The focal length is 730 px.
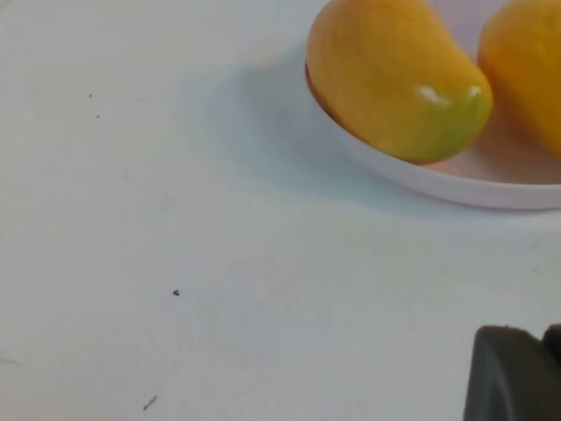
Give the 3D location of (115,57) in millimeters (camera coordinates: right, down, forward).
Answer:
(-95, -88, 418)

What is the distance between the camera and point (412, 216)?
0.320 meters

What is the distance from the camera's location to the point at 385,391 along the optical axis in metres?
0.252

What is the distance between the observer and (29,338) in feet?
0.876

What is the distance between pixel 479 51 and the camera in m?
0.359

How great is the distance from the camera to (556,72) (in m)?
0.315

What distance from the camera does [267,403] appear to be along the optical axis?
0.247 meters

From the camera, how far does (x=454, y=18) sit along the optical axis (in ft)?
1.440

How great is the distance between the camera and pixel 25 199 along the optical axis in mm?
325

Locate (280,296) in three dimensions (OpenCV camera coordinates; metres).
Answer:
(0.000, 0.034, 0.284)

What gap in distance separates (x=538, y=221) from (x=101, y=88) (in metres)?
0.231

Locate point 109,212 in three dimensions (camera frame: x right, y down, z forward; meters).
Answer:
(-0.076, 0.001, 0.319)

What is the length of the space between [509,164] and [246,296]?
0.141m

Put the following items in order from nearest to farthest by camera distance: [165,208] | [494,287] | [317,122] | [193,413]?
[193,413] → [494,287] → [165,208] → [317,122]

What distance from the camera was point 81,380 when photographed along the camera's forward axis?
0.831ft

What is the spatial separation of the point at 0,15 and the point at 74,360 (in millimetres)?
280

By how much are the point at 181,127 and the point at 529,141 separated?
166 millimetres

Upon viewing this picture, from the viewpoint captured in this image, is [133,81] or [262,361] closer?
[262,361]

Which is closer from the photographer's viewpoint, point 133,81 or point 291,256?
point 291,256

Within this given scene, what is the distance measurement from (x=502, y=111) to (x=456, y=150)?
0.050 m

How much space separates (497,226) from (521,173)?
0.112 ft

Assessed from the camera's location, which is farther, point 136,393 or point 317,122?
point 317,122

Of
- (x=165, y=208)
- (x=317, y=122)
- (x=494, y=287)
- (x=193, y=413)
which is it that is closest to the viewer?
(x=193, y=413)
